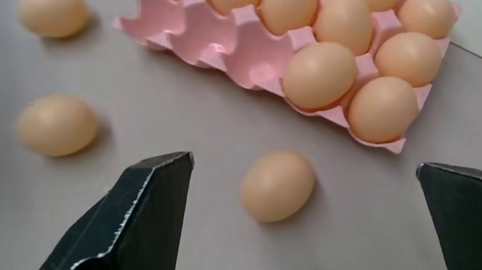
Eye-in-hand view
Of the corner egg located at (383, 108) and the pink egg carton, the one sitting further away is the pink egg carton.
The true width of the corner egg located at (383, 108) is four centimetres.
